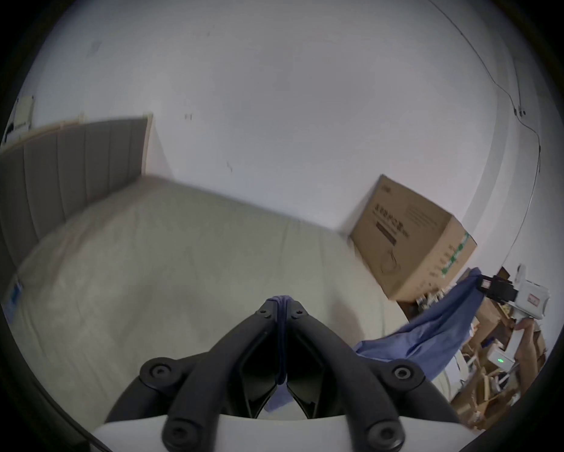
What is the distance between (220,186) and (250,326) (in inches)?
40.48

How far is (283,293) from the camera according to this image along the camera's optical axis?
1.717 feet

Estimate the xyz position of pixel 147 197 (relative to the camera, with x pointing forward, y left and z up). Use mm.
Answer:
(669, 663, 141)

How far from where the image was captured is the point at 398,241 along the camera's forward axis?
2.475 ft

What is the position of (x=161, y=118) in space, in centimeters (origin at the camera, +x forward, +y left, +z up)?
(73.7, 73.6, 65.7)

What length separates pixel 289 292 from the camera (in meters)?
0.537

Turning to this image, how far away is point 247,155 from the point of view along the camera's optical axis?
2.998ft

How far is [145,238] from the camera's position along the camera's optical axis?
1.540 feet

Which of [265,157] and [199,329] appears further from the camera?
[265,157]

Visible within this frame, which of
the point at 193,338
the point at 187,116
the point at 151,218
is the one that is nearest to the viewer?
the point at 193,338

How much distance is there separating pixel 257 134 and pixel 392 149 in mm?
858

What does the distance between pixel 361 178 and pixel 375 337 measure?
906 millimetres

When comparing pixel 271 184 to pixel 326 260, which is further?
pixel 271 184

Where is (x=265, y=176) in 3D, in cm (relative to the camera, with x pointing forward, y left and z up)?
(98.1, 9.8, 28.9)

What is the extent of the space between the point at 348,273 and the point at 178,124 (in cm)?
124.7

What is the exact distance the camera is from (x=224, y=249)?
0.598 m

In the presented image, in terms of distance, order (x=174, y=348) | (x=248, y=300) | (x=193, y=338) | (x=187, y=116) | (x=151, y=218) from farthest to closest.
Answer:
(x=187, y=116) > (x=151, y=218) > (x=248, y=300) > (x=193, y=338) > (x=174, y=348)

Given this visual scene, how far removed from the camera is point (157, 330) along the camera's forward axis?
0.272 metres

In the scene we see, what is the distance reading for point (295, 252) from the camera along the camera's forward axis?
749 mm

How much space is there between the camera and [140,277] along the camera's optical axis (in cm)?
35.4

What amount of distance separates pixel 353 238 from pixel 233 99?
1.174m

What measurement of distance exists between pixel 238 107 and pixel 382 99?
2.825ft

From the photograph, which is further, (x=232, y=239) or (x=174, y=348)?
(x=232, y=239)
